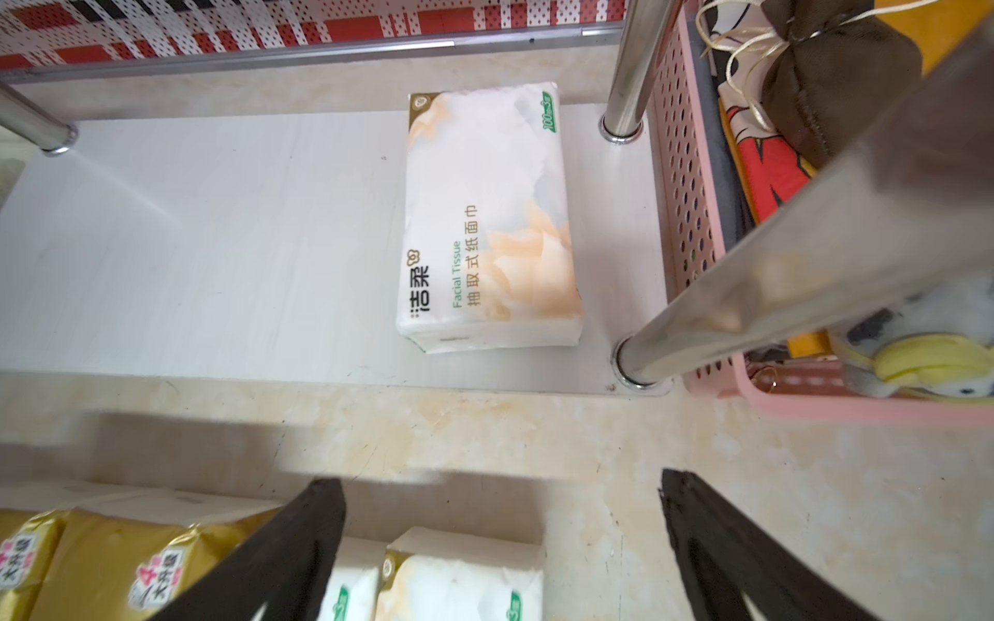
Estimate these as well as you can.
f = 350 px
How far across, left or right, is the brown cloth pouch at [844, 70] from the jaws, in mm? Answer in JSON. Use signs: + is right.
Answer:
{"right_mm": 197}
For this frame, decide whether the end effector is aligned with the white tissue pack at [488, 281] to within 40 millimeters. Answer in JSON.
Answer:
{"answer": true}
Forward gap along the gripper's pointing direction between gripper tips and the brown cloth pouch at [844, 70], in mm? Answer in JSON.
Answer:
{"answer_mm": 174}
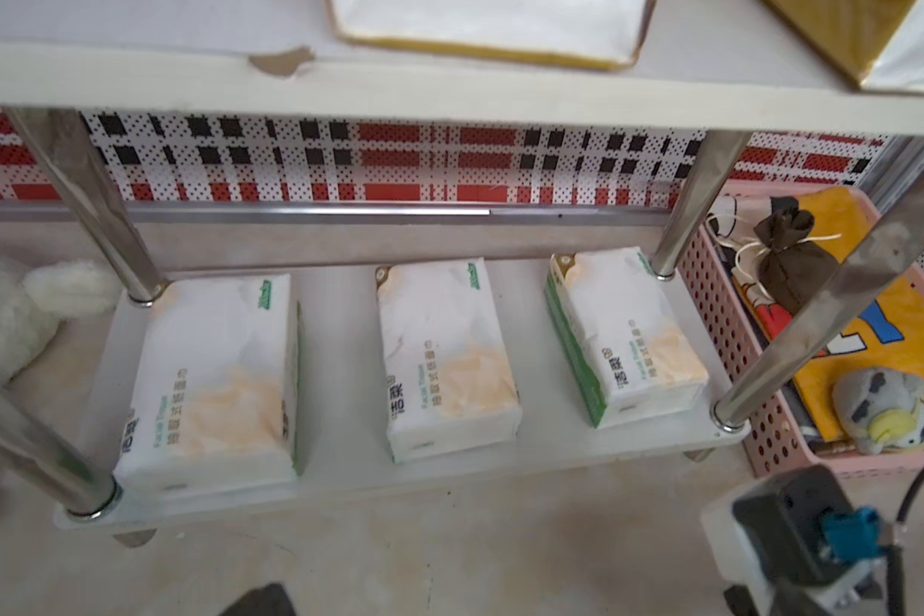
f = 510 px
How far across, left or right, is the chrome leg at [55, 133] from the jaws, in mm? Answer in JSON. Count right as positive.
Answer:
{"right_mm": -271}
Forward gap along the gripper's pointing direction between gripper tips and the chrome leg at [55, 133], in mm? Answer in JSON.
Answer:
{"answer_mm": 249}
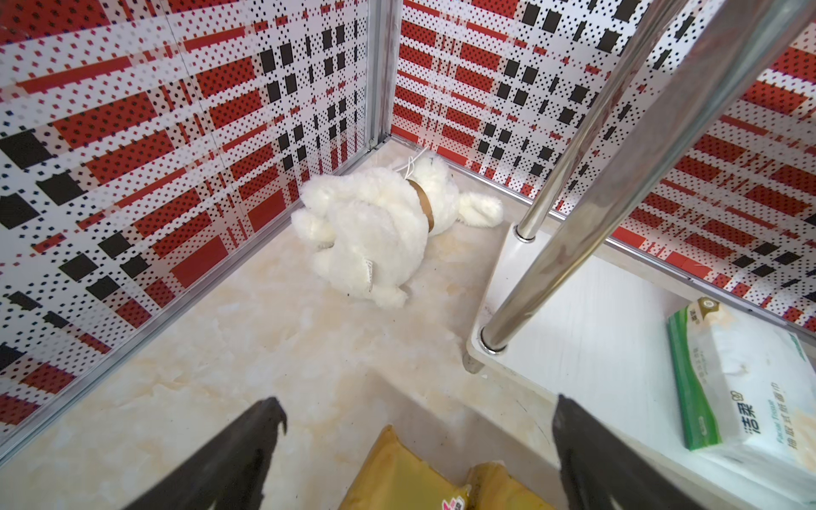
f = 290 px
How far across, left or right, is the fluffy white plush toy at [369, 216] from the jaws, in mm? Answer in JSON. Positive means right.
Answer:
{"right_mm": -42}
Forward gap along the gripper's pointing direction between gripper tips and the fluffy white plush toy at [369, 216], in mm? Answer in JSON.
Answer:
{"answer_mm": 214}
